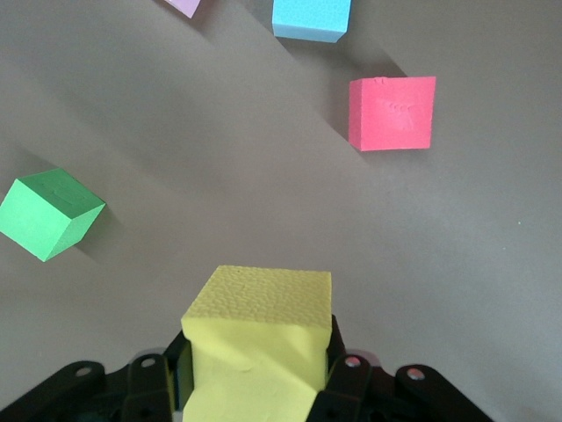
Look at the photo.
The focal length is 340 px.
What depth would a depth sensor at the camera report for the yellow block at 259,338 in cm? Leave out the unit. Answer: 12.7
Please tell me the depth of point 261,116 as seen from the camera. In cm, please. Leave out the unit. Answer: 34.9
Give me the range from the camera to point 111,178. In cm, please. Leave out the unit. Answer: 37.2
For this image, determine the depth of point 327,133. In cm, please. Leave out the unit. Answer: 35.3
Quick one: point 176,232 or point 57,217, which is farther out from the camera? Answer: point 176,232
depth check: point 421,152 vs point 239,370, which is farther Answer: point 421,152
